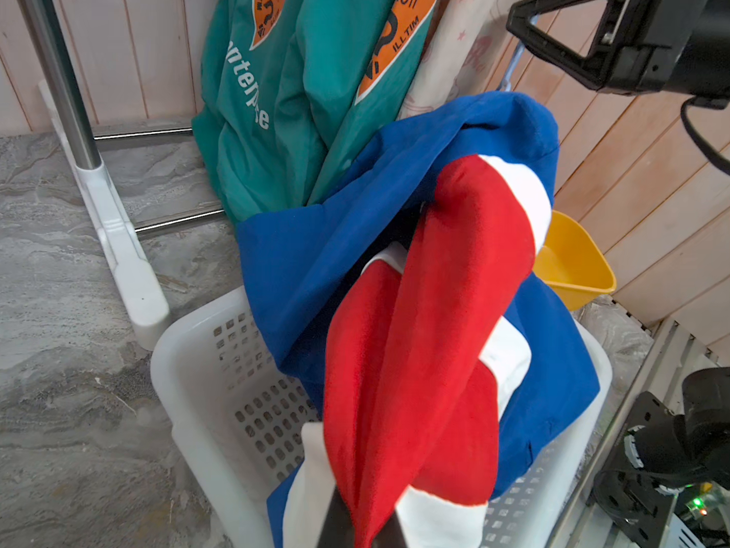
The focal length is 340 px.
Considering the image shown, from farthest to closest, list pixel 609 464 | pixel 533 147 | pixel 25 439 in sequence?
pixel 609 464 > pixel 25 439 > pixel 533 147

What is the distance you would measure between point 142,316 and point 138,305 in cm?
1.1

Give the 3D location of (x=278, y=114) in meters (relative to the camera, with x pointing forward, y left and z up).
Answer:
(0.314, 0.079, 0.134)

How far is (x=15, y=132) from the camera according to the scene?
1.504ft

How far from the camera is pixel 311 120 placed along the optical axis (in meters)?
0.304

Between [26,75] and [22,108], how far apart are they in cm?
4.0

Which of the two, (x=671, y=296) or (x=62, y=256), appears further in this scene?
(x=671, y=296)

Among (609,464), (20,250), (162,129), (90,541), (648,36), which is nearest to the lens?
(648,36)

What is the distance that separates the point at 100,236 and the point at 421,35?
33.2cm

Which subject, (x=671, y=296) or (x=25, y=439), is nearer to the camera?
(x=25, y=439)

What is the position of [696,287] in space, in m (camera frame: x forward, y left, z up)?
(0.570, -0.545, -0.021)

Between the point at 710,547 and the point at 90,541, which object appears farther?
the point at 710,547

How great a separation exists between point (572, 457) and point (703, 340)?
1.796 ft

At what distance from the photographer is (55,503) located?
0.239 metres

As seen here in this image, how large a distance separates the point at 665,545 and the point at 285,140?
0.544 metres

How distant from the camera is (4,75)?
41.9cm

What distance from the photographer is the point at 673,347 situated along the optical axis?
554mm

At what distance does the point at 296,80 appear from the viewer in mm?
275

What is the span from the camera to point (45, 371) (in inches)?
11.27

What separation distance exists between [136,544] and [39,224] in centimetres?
32.2

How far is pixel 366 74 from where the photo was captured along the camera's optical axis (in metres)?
0.244

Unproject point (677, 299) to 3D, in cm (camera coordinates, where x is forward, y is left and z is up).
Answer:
(59.2, -53.4, -4.2)

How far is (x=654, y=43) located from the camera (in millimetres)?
195
